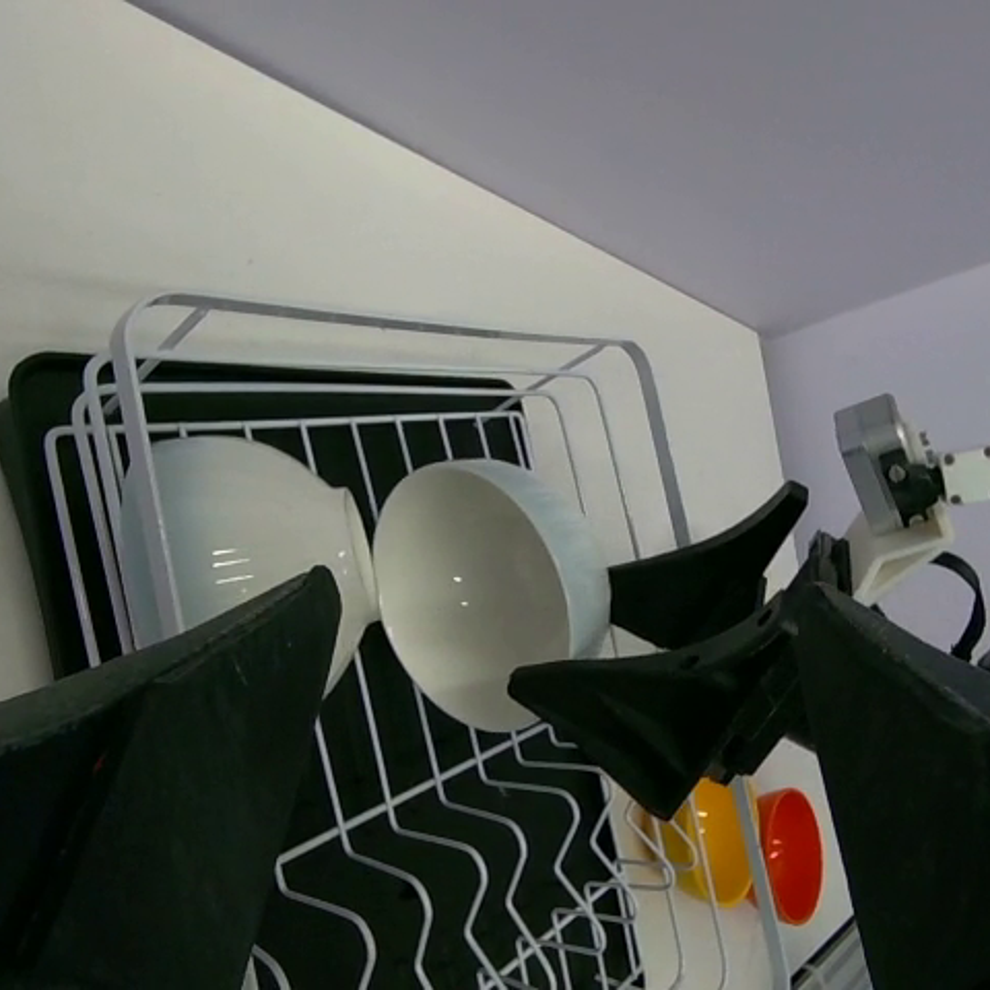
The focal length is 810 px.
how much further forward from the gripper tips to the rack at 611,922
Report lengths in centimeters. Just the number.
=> 3.3
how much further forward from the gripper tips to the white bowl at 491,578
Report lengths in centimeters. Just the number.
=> 10.5
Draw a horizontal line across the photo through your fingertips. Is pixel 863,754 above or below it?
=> below
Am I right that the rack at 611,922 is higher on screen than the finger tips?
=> no
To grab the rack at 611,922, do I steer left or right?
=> right
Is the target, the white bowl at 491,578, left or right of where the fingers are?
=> left
